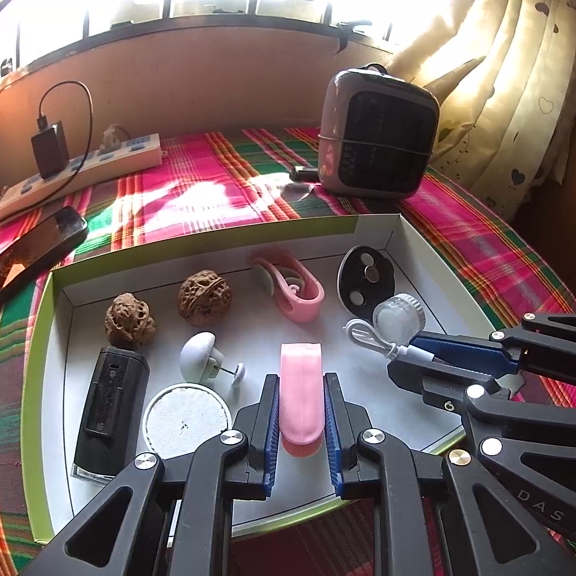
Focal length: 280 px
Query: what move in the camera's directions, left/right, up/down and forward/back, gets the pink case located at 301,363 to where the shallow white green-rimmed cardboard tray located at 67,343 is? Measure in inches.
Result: 5.5 left, 0.1 up, 0.5 forward
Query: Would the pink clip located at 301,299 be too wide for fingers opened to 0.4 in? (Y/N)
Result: Y
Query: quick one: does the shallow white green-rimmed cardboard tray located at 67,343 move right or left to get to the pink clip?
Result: right
